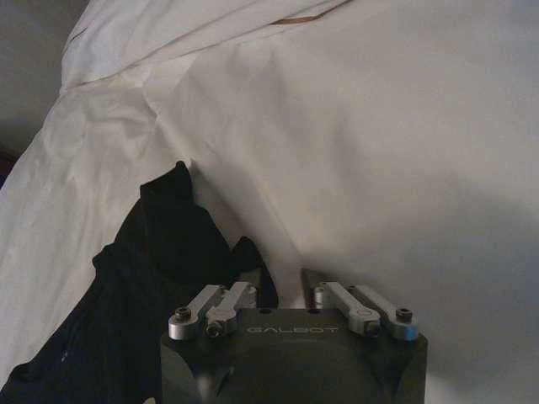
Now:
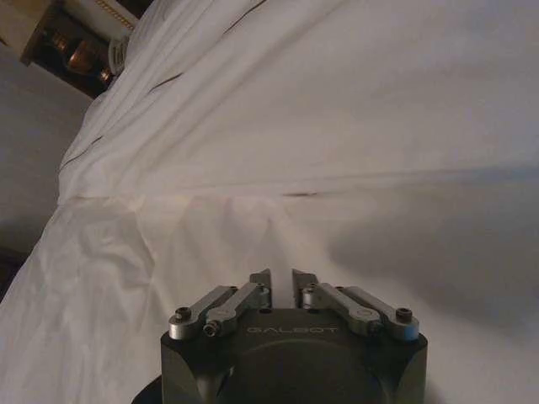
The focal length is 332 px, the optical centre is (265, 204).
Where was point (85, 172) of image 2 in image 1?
[92, 42]
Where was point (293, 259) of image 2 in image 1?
[290, 75]
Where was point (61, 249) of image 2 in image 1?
[65, 121]
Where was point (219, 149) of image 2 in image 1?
out of view
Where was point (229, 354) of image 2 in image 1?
on the gripper
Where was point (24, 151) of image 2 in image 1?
[22, 46]
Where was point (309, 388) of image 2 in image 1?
on the gripper
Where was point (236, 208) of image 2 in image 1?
[241, 51]
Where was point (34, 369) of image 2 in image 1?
[42, 215]
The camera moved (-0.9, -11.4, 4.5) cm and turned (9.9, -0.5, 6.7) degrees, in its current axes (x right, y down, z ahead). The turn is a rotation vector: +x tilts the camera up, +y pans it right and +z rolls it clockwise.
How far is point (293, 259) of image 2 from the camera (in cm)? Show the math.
Match in image 1: (290, 75)
Lens distortion: small
Without the rotation = (290, 75) rotated by (-9.9, 0.5, -6.7) degrees = (280, 135)
Shift in y = 135 − 259 = -124 px
Pixels from centre = 135 − 204 = -69 px
Depth = (focal length × move down − pixels from centre × move ahead) ÷ shift = (332 × (-11.4) − (-69) × 4.5) ÷ (-124) = (-3784.8 − (-310.5)) ÷ (-124) = -3474.3 ÷ (-124) = 28.0 cm
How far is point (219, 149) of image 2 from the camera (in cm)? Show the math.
Match in image 1: out of view, so can't triangulate
Depth ≈ 31.9 cm
